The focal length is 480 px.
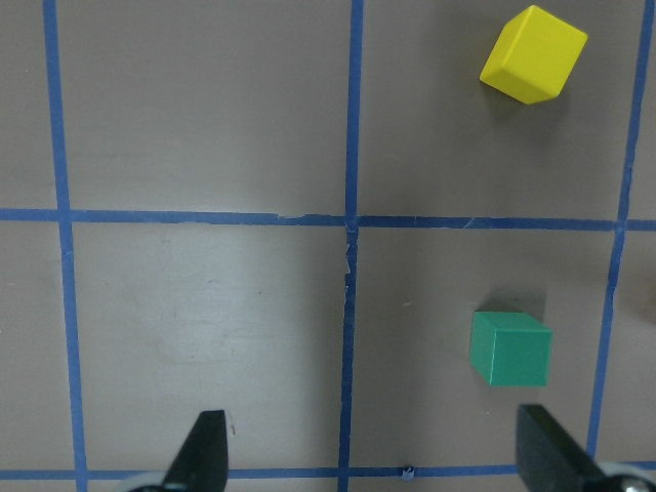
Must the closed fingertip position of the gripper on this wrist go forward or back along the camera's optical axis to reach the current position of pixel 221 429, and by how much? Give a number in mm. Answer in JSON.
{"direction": "back", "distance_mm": 20}

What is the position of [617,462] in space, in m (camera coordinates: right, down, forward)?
(0.282, 0.212, 0.466)

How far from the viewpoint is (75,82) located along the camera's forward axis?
380mm

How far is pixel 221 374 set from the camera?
0.429 m

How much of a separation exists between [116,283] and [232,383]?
135 millimetres

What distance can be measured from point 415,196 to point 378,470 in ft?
0.861

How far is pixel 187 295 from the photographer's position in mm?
415

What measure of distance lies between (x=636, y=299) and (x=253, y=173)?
366 mm

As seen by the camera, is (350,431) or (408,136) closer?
(408,136)

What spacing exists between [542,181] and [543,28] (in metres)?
0.128

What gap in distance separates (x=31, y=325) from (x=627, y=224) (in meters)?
0.533

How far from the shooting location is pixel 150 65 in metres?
0.381

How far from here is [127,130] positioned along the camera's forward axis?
0.389 metres

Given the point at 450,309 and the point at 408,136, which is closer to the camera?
the point at 408,136

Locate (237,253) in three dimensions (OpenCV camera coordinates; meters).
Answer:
(-0.081, 0.005, 0.411)

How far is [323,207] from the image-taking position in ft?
1.339

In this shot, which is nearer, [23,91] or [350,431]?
[23,91]

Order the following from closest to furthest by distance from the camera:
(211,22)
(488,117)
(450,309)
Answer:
(211,22) < (488,117) < (450,309)

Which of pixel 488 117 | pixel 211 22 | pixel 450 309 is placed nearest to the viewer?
pixel 211 22

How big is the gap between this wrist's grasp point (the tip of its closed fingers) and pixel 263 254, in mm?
267

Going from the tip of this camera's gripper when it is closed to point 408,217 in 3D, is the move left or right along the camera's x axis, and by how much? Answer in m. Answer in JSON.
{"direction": "right", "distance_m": 0.055}

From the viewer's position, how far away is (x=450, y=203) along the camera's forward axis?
41.3cm

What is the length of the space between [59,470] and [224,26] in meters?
0.420

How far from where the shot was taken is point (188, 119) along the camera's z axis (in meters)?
0.390

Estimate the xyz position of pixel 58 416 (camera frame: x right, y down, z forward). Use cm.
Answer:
(-24.5, 15.2, 42.7)

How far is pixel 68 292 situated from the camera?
40.8 centimetres

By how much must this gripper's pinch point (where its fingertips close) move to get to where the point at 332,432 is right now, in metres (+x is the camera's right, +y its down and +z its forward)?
(-0.011, 0.115, 0.284)
